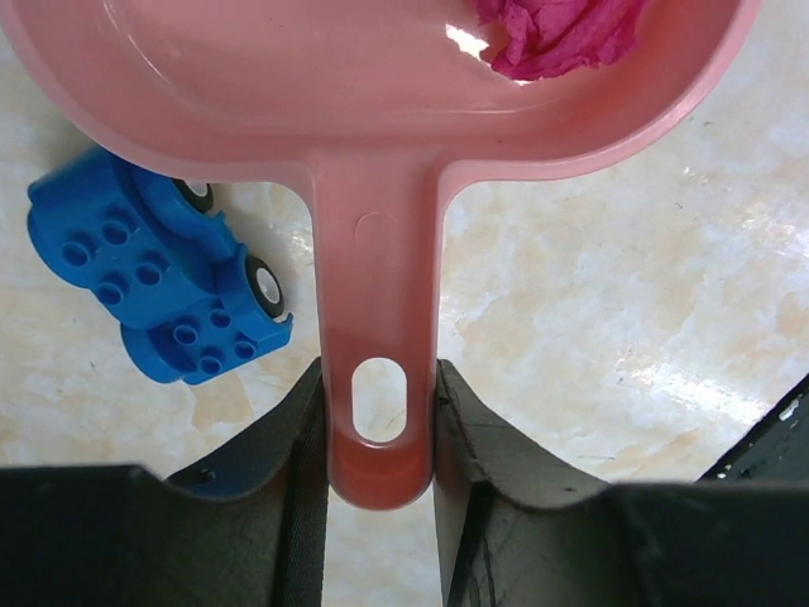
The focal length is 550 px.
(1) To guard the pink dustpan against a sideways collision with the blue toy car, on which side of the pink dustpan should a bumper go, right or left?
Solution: left
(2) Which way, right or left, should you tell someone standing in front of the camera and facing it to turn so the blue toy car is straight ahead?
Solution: right
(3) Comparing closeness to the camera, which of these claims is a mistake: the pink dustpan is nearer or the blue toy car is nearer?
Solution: the blue toy car is nearer
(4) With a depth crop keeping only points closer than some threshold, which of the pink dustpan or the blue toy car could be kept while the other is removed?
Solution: the pink dustpan
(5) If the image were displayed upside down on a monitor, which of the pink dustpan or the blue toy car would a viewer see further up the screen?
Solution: the blue toy car
